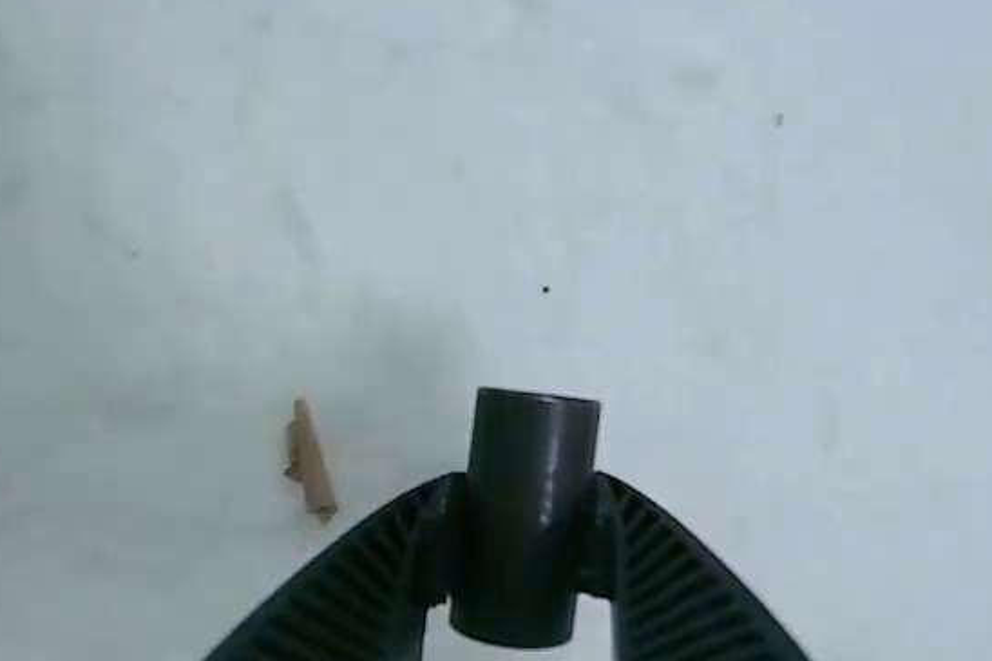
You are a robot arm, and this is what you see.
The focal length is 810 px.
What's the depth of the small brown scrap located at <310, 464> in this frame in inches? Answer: It's 5.8 inches away.
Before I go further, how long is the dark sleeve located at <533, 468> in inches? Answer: I'd say 1.5 inches.
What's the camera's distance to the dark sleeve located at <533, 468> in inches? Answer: About 4.5 inches.
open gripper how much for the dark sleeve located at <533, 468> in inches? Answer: I'd say 0.7 inches.
